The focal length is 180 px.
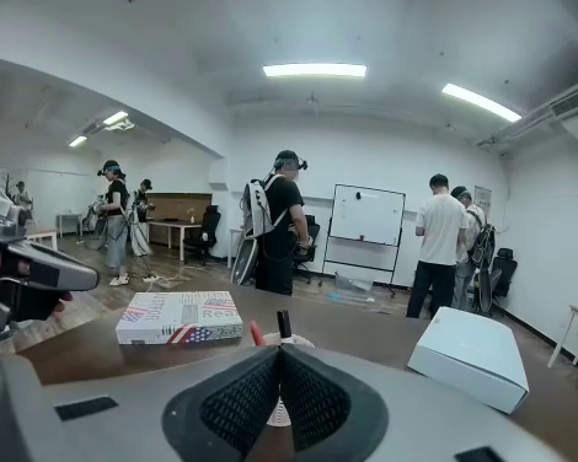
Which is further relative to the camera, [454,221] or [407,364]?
[454,221]

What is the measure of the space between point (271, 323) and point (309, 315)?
125mm

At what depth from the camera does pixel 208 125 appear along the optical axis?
2918mm

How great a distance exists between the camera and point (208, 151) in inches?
128.19

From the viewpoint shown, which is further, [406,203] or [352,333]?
[406,203]

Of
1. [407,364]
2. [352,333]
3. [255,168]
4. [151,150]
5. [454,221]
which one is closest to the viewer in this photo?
[407,364]

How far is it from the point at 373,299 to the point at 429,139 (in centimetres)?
303.8

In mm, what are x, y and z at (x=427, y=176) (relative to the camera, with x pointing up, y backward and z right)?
(1016, -2854, 2428)

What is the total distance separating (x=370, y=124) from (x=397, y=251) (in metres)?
2.33

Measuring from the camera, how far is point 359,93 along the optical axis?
2.70m

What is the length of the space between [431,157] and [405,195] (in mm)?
923

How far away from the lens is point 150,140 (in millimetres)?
4027

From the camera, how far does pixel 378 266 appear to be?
3061 mm

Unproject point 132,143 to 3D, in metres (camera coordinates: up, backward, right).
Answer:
(2.639, -4.145, -4.393)

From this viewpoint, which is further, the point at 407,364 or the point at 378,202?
the point at 378,202

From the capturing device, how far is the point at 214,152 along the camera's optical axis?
333.1cm

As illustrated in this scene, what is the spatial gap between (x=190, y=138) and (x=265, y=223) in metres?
2.30

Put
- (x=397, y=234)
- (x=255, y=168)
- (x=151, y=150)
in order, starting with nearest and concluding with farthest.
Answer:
1. (x=397, y=234)
2. (x=255, y=168)
3. (x=151, y=150)

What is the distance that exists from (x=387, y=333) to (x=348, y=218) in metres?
2.84

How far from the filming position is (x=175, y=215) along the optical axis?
403.6 cm

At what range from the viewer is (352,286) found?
2.83 metres

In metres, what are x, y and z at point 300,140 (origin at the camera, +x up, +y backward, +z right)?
(1.697, -3.363, 0.222)

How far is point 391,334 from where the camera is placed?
1.356ft
